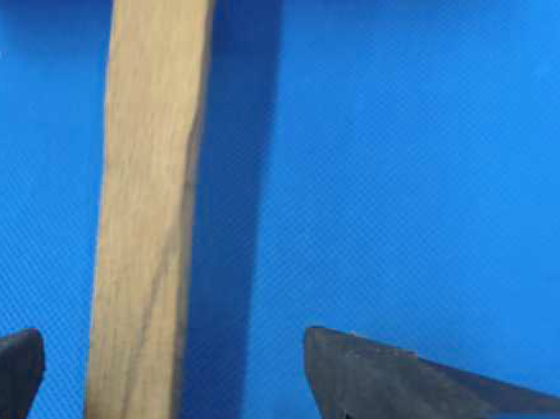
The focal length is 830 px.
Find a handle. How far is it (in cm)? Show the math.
Position in the image: (148, 274)
Edge pixels: (95, 271), (186, 277)
Span in pixels = √((186 - 95)² + (277 - 271)²) = 91 px
Actual span ≈ 2.0 cm
Depth = focal length × actual span / span in pixels = 830 × 2.0 / 91 = 18.2 cm
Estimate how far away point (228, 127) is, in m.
0.209
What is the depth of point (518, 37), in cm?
20.9
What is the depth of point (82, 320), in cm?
19.7
